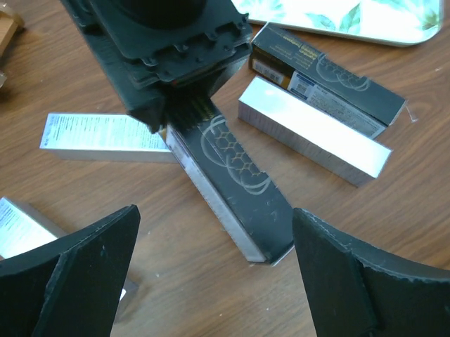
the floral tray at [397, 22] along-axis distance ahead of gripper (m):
0.33
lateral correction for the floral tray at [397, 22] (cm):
right by 25
